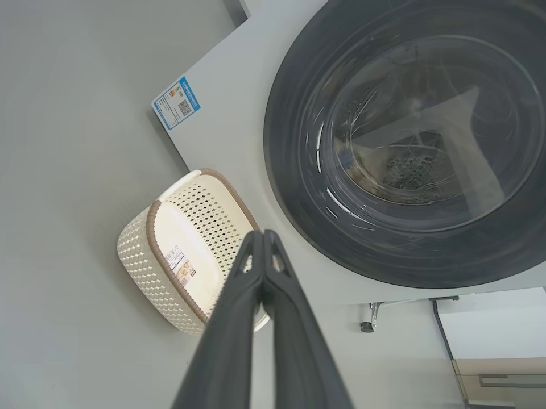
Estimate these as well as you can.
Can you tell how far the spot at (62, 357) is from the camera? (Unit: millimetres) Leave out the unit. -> 379
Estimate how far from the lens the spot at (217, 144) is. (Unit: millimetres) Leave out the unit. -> 524
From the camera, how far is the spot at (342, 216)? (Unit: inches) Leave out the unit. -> 20.0
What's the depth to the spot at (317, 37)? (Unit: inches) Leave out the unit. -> 14.7
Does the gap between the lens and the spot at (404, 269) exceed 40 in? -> Nope.
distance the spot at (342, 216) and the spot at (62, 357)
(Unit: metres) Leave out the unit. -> 0.489
